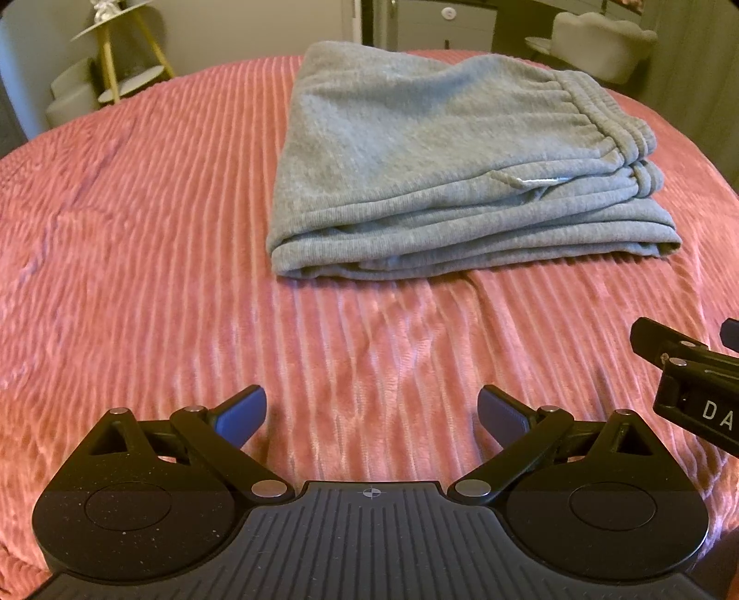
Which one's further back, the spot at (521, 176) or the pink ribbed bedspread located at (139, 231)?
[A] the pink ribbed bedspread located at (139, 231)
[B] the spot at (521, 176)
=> [A]
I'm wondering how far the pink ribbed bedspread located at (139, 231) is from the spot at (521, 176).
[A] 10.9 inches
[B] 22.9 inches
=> [A]
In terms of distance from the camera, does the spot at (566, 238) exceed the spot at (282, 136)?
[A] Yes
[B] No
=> [B]
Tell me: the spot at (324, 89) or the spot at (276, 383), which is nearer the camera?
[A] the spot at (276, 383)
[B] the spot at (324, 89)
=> [A]
